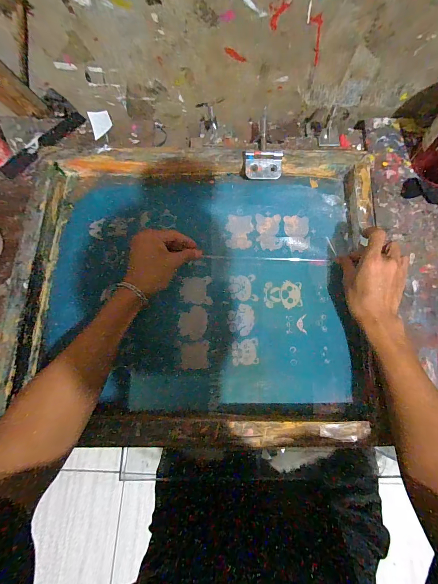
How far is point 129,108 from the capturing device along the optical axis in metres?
0.568

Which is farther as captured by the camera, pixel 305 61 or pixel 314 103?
pixel 314 103

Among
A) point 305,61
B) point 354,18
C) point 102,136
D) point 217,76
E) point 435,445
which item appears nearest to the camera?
point 435,445

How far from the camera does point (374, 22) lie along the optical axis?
382 mm

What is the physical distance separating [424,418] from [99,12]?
0.676 meters

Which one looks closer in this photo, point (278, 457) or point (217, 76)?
point (278, 457)

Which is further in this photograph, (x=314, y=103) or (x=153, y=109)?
(x=153, y=109)

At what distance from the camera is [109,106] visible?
0.582m

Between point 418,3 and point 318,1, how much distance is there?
0.435 feet

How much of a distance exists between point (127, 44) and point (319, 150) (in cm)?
34.4

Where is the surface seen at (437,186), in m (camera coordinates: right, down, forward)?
(0.384, -0.182, 0.456)

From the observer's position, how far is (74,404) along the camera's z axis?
1.134ft

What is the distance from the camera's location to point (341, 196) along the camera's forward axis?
473 millimetres

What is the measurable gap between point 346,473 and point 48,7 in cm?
78.3

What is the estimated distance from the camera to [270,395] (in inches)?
16.06

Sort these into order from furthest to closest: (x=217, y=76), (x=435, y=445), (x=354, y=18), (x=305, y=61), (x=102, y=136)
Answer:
(x=102, y=136) > (x=217, y=76) > (x=305, y=61) > (x=354, y=18) > (x=435, y=445)

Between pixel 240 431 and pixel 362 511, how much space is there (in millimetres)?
212

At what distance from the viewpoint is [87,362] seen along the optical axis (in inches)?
14.31

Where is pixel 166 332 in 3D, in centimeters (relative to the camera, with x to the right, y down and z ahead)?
(-7.1, 6.0, 42.8)

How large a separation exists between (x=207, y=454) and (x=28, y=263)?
376 millimetres

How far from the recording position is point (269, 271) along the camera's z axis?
0.454 meters

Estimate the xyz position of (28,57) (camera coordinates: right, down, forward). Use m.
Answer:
(-0.303, -0.381, 0.510)

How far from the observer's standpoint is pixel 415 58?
0.415m
